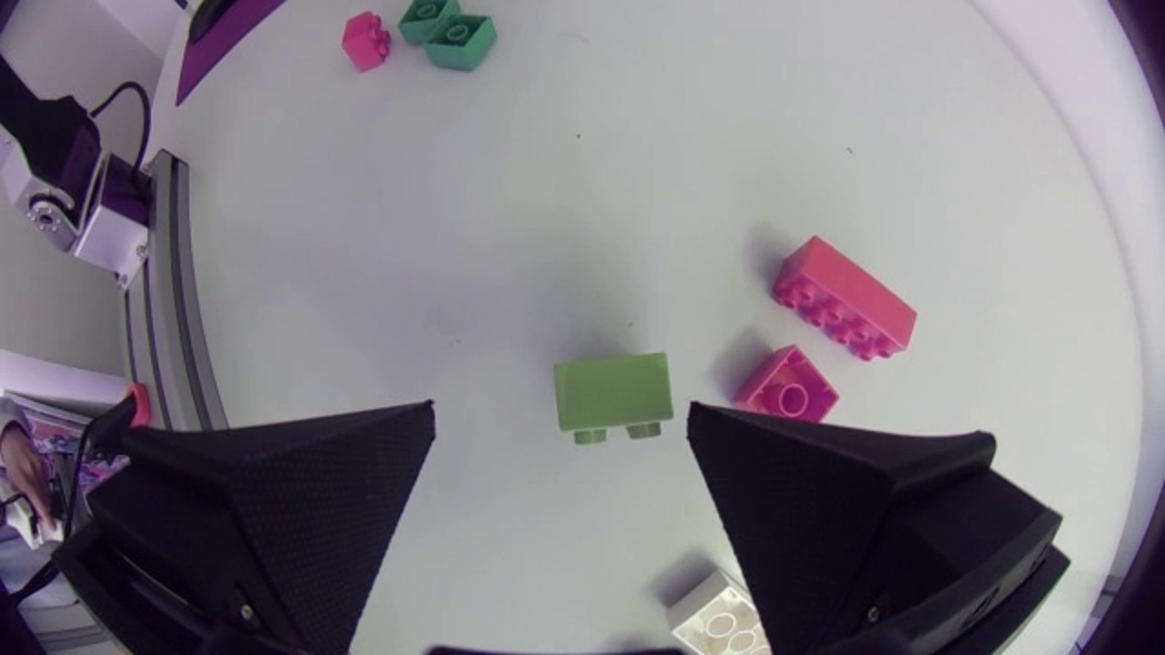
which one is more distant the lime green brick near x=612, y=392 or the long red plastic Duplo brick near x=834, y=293 The long red plastic Duplo brick
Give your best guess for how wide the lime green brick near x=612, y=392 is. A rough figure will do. 2 centimetres
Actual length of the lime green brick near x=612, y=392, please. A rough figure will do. 3 centimetres
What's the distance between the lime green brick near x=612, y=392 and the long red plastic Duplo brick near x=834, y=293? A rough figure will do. 10 centimetres
